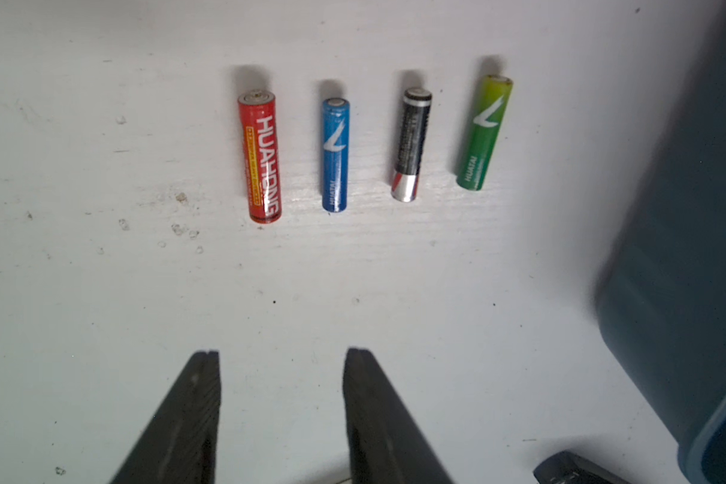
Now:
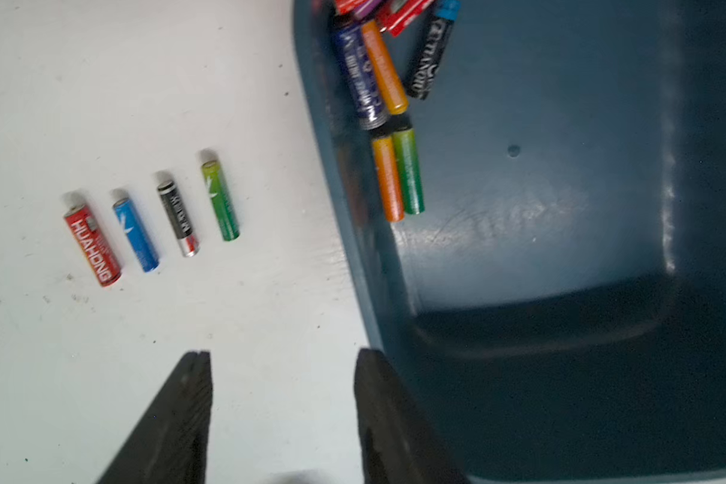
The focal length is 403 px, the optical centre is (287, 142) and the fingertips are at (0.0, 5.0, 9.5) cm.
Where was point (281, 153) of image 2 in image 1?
[582, 89]
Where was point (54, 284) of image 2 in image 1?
[148, 204]
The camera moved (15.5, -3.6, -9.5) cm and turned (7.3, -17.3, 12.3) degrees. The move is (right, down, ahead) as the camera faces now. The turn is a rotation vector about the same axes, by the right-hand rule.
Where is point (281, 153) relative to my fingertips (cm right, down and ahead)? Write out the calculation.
In image 1: (582, 89)
Lens distortion: small
Corrected for the turn = (582, 89) rotated by (-7.3, 17.3, -12.3) degrees = (797, 35)
Disparity in x = 797 − 281 = 516 px
Pixels from centre = 797 − 287 = 510 px
Depth = (focal length × move right − pixels from centre × move ahead) ÷ disparity = (403 × 15.5 − 510 × (-9.5)) ÷ 516 = (6246.5 − (-4845)) ÷ 516 = 11091.5 ÷ 516 = 21.5 cm
Right of the camera = (x − centre x) × depth ÷ focal length = (281 − 287) × 21.5 ÷ 403 = -0.3 cm
Down from the camera = (y − centre y) × depth ÷ focal length = (153 − 142) × 21.5 ÷ 403 = 0.6 cm
Offset = (right, down, depth) − fingertips = (-0.3, 0.6, 21.5) − (0.0, 5.0, 9.5) = (-0.3, -4.4, 12.0) cm
Between the fingers? no
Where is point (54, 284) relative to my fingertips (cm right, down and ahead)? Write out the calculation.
In image 1: (148, 204)
Lens distortion: small
Corrected for the turn = (148, 204) rotated by (-7.3, 17.3, -12.3) degrees = (293, 268)
Disparity in x = 293 − 54 = 239 px
Pixels from centre = 293 − 287 = 6 px
Depth = (focal length × move right − pixels from centre × move ahead) ÷ disparity = (403 × 15.5 − 6 × (-9.5)) ÷ 239 = (6246.5 − (-57)) ÷ 239 = 6303.5 ÷ 239 = 26.4 cm
Right of the camera ≈ -15.3 cm
Down from the camera ≈ 8.7 cm
Offset = (right, down, depth) − fingertips = (-15.3, 8.7, 26.4) − (0.0, 5.0, 9.5) = (-15.3, 3.7, 16.9) cm
Between the fingers? no
